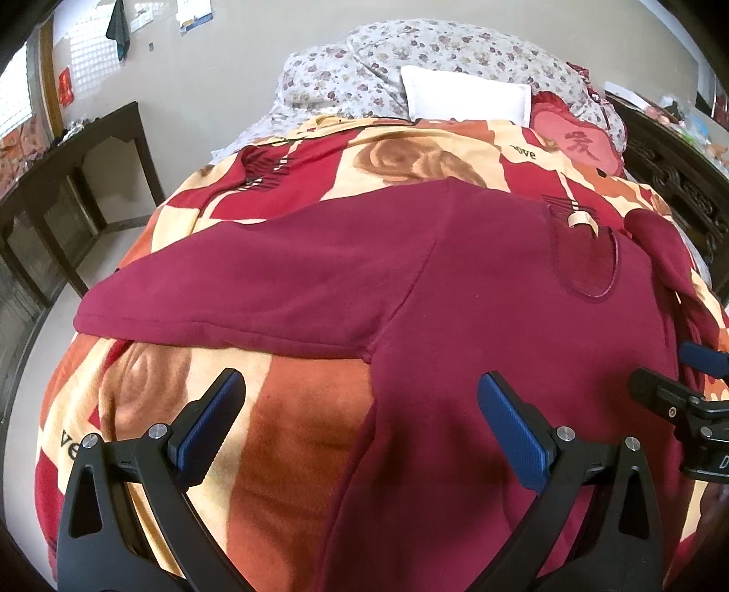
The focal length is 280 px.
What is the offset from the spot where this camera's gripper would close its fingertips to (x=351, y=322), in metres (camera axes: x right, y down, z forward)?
(-0.005, -0.019, 0.052)

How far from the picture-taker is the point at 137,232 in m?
1.350

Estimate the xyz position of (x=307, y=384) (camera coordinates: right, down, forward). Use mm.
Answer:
(-35, 57, 176)

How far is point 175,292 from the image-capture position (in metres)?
0.199

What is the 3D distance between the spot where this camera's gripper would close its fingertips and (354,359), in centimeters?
6.0

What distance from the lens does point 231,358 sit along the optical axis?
0.178 m

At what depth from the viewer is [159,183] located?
4.129 feet

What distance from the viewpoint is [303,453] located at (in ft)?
0.483

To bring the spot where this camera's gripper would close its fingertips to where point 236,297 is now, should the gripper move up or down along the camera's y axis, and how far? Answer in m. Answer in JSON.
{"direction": "up", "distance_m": 0.035}

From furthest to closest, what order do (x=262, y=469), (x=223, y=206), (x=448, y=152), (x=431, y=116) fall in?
(x=431, y=116) > (x=448, y=152) > (x=223, y=206) > (x=262, y=469)

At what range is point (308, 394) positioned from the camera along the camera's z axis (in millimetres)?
172

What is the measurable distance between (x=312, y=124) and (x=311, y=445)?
2.266 feet

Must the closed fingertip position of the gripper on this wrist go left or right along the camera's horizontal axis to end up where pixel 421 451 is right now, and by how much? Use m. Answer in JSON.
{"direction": "right", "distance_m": 0.035}

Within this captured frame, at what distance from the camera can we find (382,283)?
0.636ft

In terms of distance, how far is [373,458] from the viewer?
0.137 metres

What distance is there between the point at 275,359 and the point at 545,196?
44.1cm

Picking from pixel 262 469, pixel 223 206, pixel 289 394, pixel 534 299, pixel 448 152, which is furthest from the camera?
pixel 448 152

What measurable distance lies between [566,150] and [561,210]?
1.644 feet

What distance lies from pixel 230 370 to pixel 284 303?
91mm

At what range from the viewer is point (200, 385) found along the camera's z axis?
0.532 ft

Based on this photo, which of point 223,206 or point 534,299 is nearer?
point 534,299

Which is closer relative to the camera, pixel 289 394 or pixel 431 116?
pixel 289 394

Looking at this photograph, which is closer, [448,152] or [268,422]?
[268,422]

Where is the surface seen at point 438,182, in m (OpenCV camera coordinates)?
(0.072, -0.106, 0.240)

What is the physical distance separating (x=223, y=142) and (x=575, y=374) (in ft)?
4.985

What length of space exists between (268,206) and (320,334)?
0.163m

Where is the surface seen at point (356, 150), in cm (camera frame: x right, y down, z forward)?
(-0.4, -19.6, 34.1)
